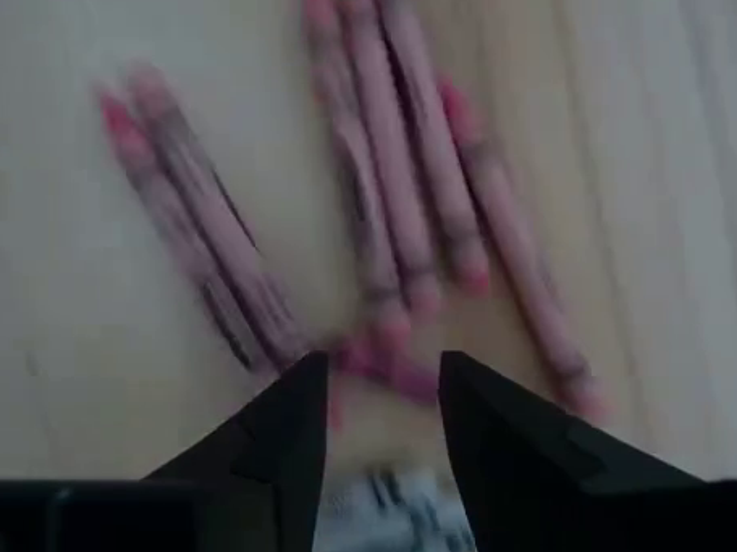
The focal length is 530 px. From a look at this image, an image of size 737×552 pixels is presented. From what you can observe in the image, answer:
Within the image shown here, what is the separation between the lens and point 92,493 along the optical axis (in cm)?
3.3

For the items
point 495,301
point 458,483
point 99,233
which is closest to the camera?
point 458,483

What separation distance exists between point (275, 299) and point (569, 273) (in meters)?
0.08

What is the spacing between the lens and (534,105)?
14.3cm

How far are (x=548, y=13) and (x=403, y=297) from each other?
87 mm

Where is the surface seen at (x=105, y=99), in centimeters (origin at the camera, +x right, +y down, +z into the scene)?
(-6.1, -4.1, 11.9)

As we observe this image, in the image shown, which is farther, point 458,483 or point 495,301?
point 495,301

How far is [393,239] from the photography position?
130 mm

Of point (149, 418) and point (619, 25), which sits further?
point (619, 25)

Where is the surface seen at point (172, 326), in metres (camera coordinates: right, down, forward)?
(-0.046, 0.012, 0.121)

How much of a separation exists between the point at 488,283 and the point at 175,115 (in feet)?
0.29

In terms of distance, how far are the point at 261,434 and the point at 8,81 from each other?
0.343 ft

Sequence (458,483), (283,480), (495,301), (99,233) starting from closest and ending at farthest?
1. (283,480)
2. (458,483)
3. (99,233)
4. (495,301)

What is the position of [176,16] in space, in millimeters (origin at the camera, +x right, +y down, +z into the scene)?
(-46, -62, 123)

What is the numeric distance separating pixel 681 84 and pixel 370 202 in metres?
0.10

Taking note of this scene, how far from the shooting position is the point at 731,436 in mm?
154

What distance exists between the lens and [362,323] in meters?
0.13

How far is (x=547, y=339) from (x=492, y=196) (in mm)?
41

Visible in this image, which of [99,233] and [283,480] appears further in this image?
[99,233]

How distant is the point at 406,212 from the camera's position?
0.13m

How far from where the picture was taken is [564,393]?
0.14m

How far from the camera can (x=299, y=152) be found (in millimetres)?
128

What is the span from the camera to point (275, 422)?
0.236 feet
